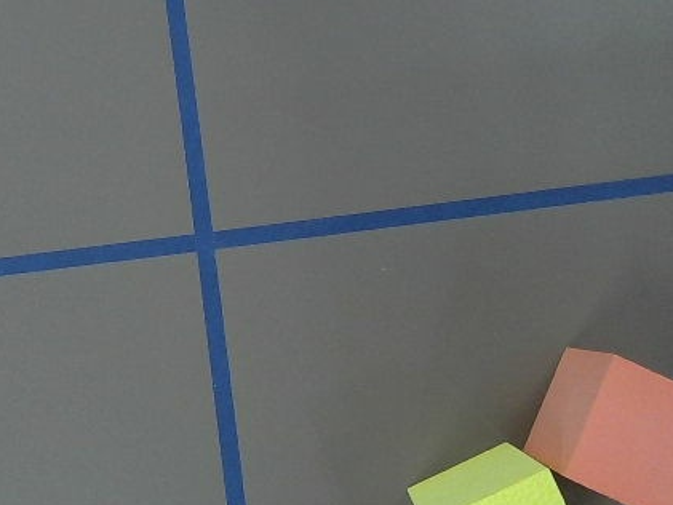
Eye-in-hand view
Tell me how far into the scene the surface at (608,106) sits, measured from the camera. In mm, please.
430
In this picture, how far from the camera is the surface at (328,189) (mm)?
413
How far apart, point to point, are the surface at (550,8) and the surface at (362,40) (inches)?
4.3
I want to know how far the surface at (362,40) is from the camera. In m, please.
0.421
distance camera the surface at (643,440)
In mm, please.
355
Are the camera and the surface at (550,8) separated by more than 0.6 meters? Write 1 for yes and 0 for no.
0
